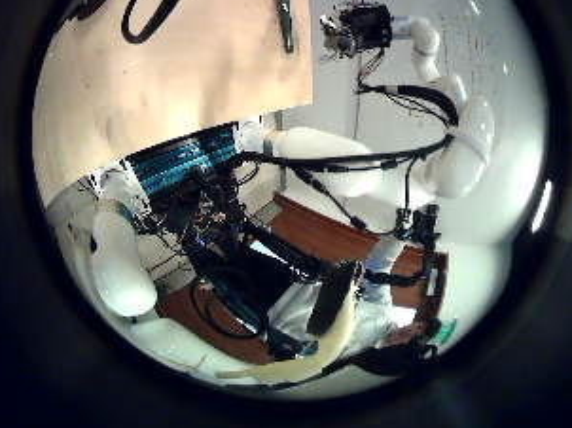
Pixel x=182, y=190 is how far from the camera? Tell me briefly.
That's 39.2 centimetres.
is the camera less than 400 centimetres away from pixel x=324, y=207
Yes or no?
yes
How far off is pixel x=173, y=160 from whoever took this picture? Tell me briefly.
I'd say 32.3 centimetres.
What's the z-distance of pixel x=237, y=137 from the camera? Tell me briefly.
Close to 40.7 centimetres.
